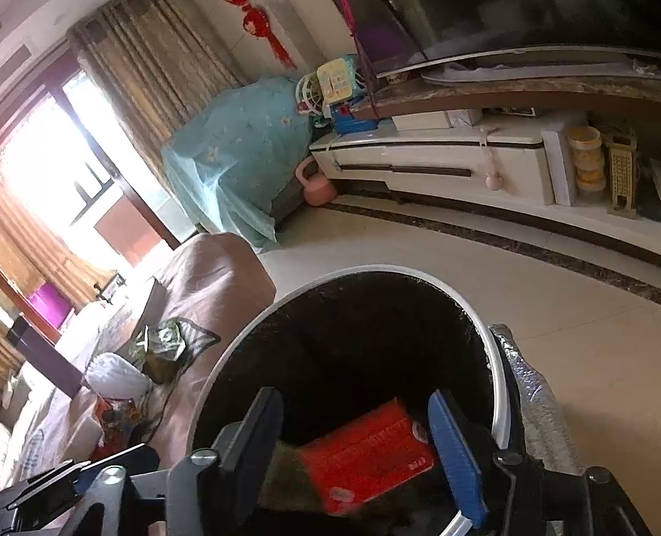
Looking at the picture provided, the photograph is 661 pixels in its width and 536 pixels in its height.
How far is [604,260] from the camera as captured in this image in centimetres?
61.6

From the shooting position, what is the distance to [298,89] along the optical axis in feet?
4.70

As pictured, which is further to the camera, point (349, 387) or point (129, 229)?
point (129, 229)

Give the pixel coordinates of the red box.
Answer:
(369, 457)

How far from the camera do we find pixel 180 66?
1921 mm

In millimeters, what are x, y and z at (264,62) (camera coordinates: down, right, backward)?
(-1356, -446, -1799)

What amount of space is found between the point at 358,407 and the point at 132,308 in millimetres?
419

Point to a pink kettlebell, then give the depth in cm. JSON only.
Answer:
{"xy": [316, 184], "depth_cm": 163.4}

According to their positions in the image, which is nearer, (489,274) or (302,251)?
(489,274)

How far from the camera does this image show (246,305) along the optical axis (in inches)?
15.07

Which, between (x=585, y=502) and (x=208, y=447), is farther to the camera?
(x=208, y=447)

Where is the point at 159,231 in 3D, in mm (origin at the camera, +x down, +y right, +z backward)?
(-326, -1366, -2351)

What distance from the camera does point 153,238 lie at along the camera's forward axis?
3316 mm

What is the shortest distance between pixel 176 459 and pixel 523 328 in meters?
0.71

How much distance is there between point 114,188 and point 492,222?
3.75m

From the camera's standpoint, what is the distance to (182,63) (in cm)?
192.1

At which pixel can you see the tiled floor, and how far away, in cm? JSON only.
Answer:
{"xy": [611, 370], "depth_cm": 43.8}

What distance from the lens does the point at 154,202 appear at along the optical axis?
224.5 cm

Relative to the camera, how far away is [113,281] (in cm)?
315.1

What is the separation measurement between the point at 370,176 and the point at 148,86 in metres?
1.85
